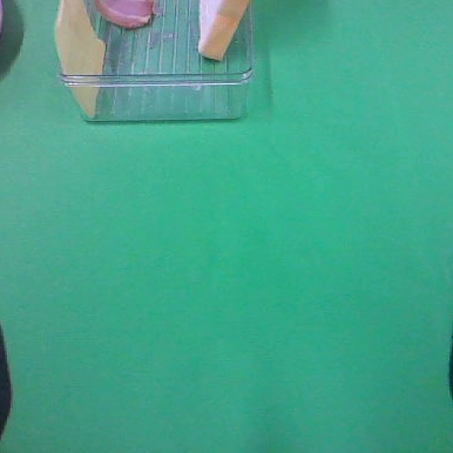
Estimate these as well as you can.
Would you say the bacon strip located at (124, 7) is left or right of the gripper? Going by the photo, left.
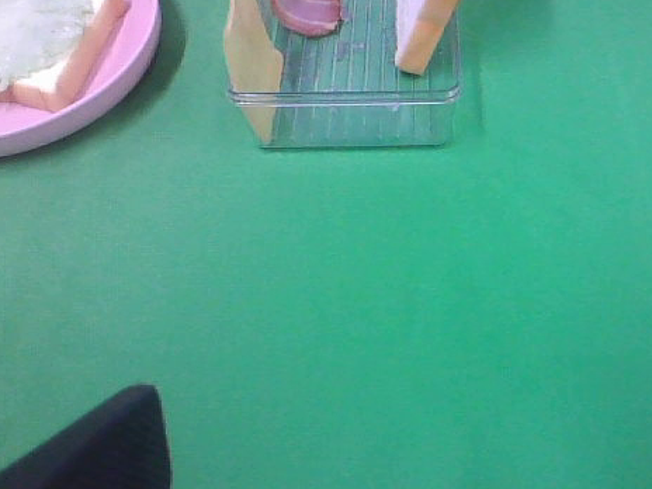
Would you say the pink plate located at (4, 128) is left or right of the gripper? Going by the photo, left.
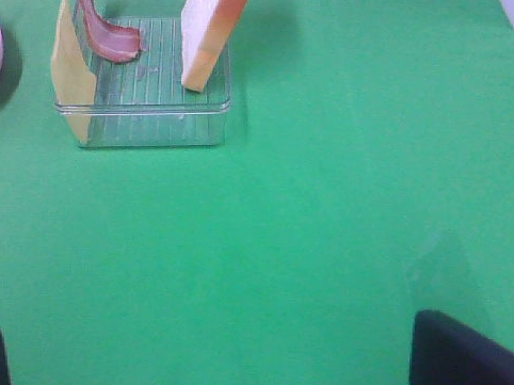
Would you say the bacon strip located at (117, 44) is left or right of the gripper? Going by the photo, left.
